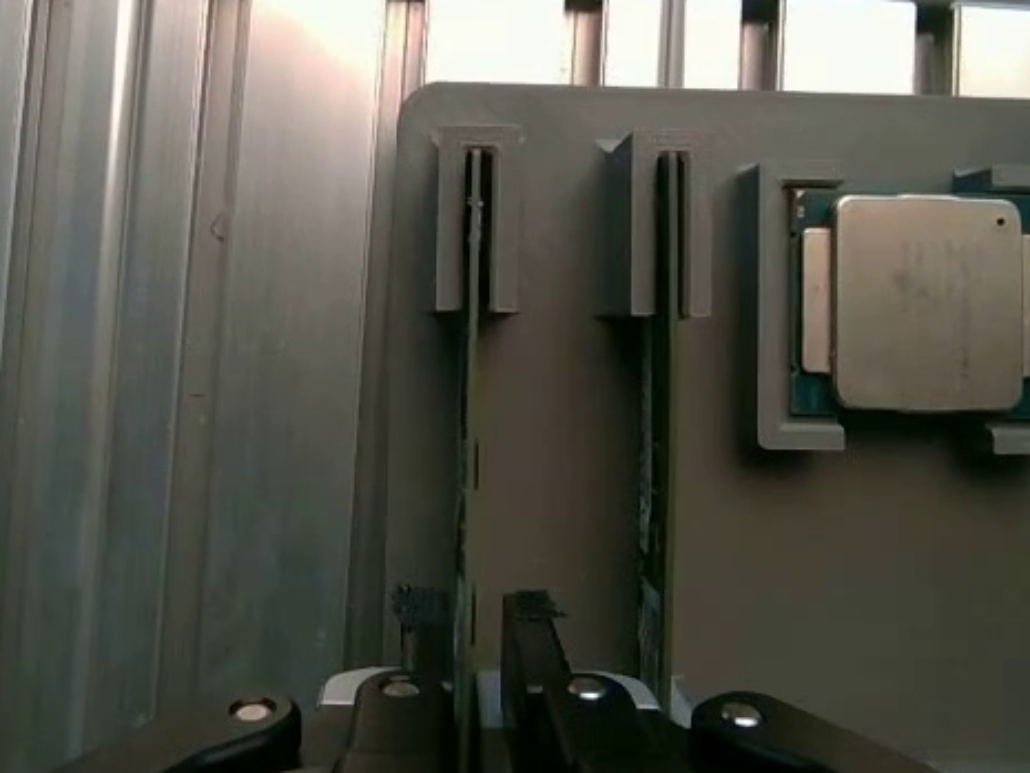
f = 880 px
Q1. 2 centimetres wide hole, the square silver processor chip at (x=927, y=266) pass or not
Return a boolean.
A1. false

